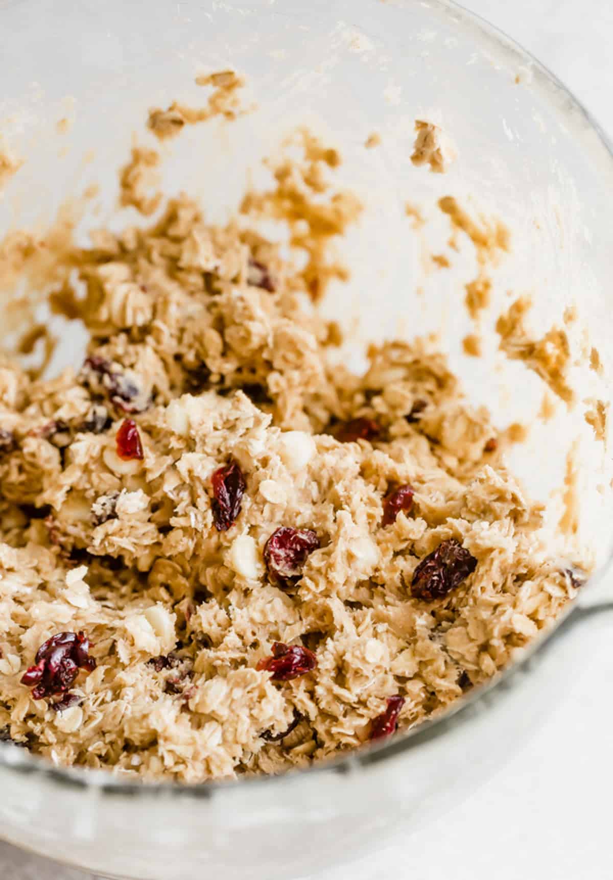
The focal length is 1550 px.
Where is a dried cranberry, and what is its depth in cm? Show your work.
Location: (58, 664)
Edges: (31, 691), (87, 638)
Span in pixels = sqrt((87 - 31)**2 + (691 - 638)**2) = 77 px
True span ~ 1.5 cm
Distance = focal length * true span / span in pixels = 1550 * 1.5 / 77 = 30.2 cm
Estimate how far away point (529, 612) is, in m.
0.304
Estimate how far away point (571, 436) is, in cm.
33.7
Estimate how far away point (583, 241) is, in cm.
32.0
